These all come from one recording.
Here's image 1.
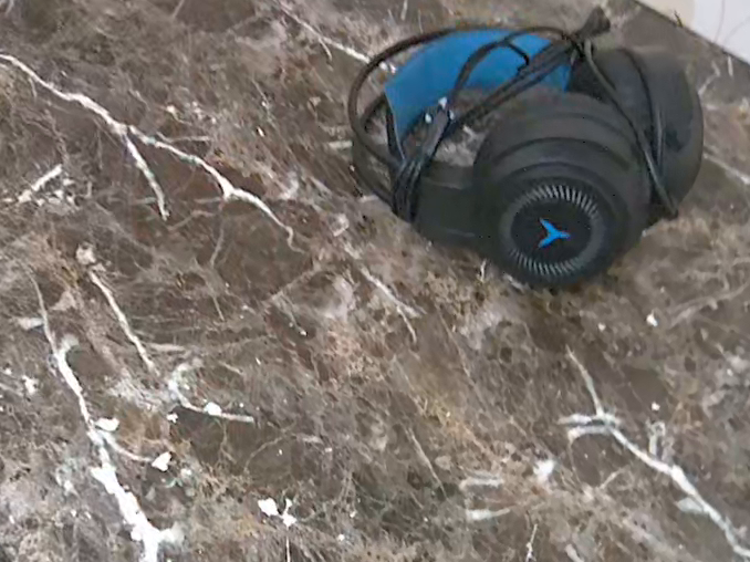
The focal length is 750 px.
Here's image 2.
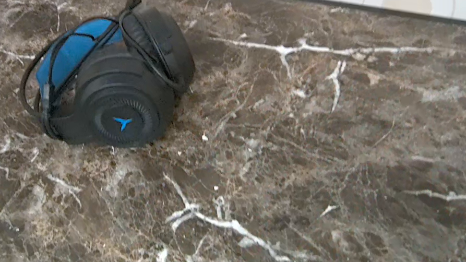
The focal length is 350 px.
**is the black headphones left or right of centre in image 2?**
Left.

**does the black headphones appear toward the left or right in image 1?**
Right.

